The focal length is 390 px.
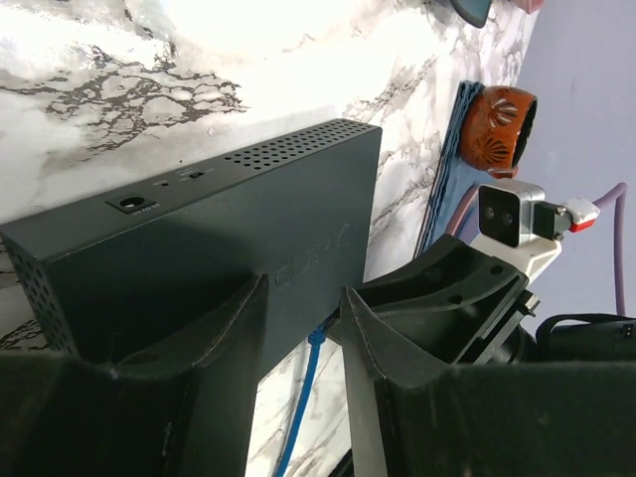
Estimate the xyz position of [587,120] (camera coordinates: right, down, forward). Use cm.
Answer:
(39.2, -18.0, 56.4)

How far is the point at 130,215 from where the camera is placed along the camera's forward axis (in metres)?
0.102

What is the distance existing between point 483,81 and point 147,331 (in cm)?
42.7

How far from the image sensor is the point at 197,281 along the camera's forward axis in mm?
123

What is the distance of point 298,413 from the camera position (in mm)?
278

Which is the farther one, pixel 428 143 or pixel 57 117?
pixel 428 143

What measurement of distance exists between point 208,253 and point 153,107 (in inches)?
1.89

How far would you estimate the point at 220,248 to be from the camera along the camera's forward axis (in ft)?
0.416

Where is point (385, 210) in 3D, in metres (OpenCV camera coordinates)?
(0.050, -0.026, 0.304)

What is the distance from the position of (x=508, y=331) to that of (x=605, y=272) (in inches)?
18.85

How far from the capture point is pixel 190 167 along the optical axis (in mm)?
133

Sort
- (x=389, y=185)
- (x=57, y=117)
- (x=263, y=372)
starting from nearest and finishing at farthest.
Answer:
(x=57, y=117) < (x=263, y=372) < (x=389, y=185)

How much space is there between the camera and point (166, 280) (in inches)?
4.42

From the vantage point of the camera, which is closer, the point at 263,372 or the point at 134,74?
the point at 134,74

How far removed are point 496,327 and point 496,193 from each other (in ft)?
0.311

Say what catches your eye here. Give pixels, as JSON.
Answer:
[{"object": "plug", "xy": [316, 338]}]

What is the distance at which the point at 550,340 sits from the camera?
0.277m

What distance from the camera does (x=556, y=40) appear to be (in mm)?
561
